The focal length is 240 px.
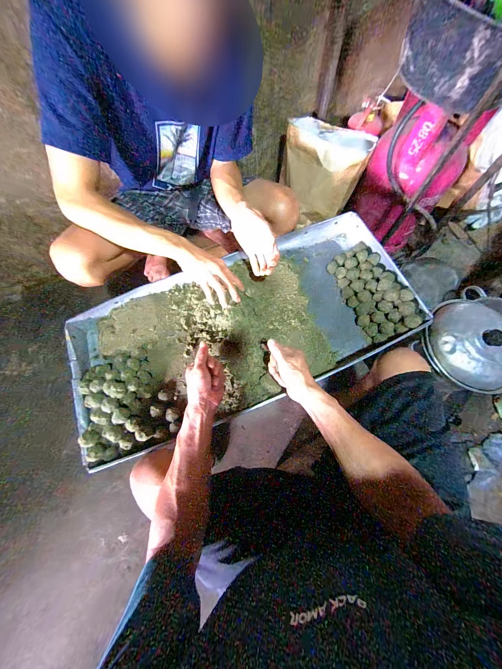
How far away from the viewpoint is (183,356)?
1.876 ft

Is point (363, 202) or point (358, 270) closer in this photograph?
point (358, 270)

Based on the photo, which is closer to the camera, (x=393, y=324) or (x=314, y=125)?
(x=393, y=324)

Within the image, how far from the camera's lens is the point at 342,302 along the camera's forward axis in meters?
0.633

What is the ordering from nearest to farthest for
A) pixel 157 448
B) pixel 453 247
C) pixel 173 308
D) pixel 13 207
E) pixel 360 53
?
pixel 157 448
pixel 173 308
pixel 13 207
pixel 360 53
pixel 453 247

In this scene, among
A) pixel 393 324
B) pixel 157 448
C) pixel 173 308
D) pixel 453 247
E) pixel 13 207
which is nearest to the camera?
pixel 157 448

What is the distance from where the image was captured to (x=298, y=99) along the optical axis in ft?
2.849

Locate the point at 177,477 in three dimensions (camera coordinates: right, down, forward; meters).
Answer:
(-0.120, 0.234, 0.397)

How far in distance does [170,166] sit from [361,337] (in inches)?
25.66

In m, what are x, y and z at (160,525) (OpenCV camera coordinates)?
(-0.137, 0.291, 0.368)

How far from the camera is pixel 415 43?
559 millimetres

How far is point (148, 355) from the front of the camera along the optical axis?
575mm

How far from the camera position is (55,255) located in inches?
19.87

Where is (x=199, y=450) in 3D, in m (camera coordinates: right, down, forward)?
(-0.091, 0.203, 0.422)

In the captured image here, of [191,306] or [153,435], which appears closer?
[153,435]

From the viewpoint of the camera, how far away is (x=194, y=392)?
444 mm

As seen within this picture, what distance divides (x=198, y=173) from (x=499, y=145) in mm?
1056

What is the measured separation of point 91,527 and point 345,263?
1167 millimetres

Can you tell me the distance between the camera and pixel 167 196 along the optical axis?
0.677 m

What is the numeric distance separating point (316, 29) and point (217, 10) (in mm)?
518

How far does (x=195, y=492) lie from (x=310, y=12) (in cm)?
125.3

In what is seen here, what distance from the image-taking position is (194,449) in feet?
1.374

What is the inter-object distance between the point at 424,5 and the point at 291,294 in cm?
65.1
